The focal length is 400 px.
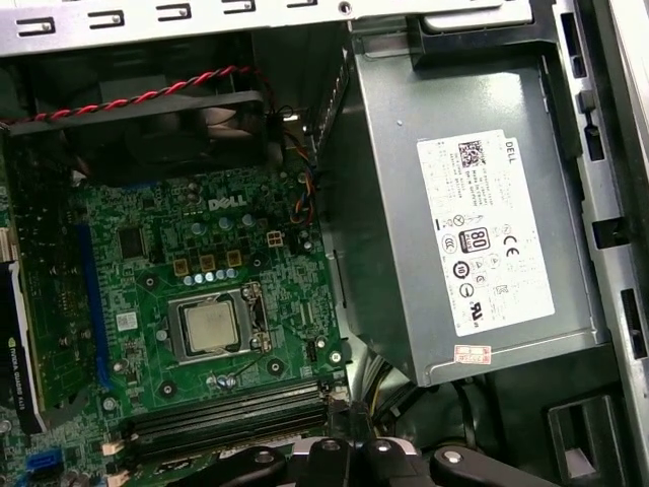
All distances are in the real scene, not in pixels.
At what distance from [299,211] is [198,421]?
0.532 feet

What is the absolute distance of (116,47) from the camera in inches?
5.31

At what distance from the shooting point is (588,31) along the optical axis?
15.6 centimetres

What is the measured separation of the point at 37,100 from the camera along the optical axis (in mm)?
146

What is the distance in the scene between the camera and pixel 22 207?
0.698 ft

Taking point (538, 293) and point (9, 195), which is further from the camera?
point (9, 195)

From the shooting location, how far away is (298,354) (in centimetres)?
28.7

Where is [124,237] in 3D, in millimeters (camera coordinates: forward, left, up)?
(277, 140, 7)

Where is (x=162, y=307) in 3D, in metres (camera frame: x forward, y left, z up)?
(0.278, 0.113, -0.041)

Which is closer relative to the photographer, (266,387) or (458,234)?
(458,234)

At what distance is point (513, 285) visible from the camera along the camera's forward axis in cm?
15.8

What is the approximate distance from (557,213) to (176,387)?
0.252 meters

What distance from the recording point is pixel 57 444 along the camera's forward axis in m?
0.264

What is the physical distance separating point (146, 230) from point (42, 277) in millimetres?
75

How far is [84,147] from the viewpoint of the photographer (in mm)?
178

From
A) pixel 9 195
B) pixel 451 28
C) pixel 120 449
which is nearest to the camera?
pixel 451 28

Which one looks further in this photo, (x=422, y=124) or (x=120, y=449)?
(x=120, y=449)

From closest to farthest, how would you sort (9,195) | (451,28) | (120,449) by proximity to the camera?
(451,28), (9,195), (120,449)

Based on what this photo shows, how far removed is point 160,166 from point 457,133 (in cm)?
15.6

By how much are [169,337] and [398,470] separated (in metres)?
0.220

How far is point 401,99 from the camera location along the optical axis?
0.157 metres

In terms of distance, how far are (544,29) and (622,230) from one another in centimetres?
8.4

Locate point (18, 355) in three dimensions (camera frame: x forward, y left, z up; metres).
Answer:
(0.202, 0.156, -0.054)
